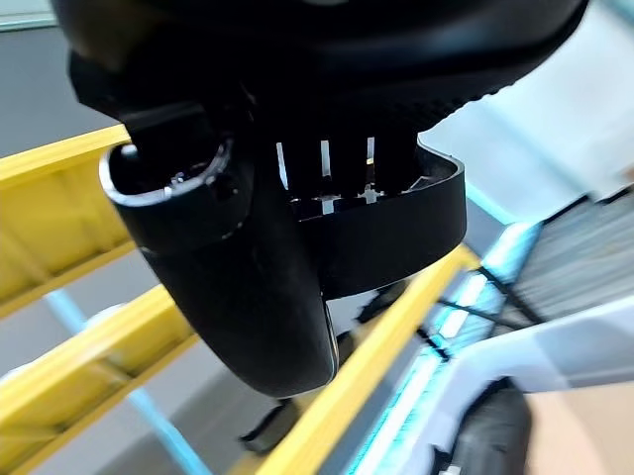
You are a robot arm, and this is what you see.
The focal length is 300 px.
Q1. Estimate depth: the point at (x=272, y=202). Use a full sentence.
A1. The z-distance from the camera to the point at (x=272, y=202) is 0.062m.

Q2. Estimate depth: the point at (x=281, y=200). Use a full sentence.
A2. The z-distance from the camera to the point at (x=281, y=200) is 0.065m.

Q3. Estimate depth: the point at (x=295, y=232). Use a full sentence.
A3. The z-distance from the camera to the point at (x=295, y=232) is 0.069m.

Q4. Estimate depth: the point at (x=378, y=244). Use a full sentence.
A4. The z-distance from the camera to the point at (x=378, y=244) is 0.084m.

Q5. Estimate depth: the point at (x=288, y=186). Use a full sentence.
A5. The z-distance from the camera to the point at (x=288, y=186) is 0.097m.

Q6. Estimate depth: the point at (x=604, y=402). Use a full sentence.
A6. The z-distance from the camera to the point at (x=604, y=402) is 0.314m.

